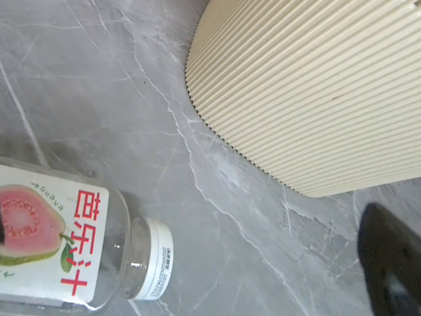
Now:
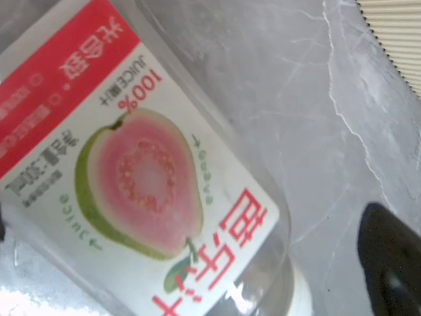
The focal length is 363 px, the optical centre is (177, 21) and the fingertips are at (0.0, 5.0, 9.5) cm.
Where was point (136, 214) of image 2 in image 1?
[22, 241]
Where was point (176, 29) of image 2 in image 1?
[70, 158]
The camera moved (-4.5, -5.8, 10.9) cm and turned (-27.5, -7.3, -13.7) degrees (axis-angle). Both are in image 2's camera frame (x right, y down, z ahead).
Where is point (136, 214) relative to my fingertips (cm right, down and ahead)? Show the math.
Same point in image 1: (22, 241)
Lens distortion: small
Corrected for the turn = (22, 241) rotated by (27.5, 7.3, 13.7) degrees = (69, 12)
Disparity in y = 12 − 214 = -202 px
Pixels from centre = 12 − 21 = -9 px
Depth = (focal length × move down − pixels from centre × move ahead) / disparity = (363 × (-5.8) − (-9) × 10.9) / (-202) = (-2105.4 − (-98.1)) / (-202) = -2007.3 / (-202) = 9.9 cm
Right of the camera ≈ -1.1 cm
Down from the camera ≈ 5.0 cm
Offset = (right, down, depth) − fingertips = (-1.1, 5.0, 9.9) − (0.0, 5.0, 9.5) = (-1.1, 0.0, 0.4) cm
Would the fingertips close on that exact spot? yes
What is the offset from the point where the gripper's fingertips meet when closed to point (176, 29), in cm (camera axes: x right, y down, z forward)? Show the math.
Same point in image 1: (70, 158)
Lens distortion: small, but non-square pixels can throw off triangulation
Estimated depth ≈ 16.3 cm
Right of the camera = (x − centre x) × depth / focal length = (176 − 177) × 16.3 / 363 = 0.0 cm
Down from the camera = (y − centre y) × depth / focal length = (29 − 21) × 16.3 / 363 = 0.4 cm
Offset = (right, down, depth) − fingertips = (0.0, 0.4, 16.3) − (0.0, 5.0, 9.5) = (0.0, -4.6, 6.8) cm
Would the fingertips close on that exact spot? no
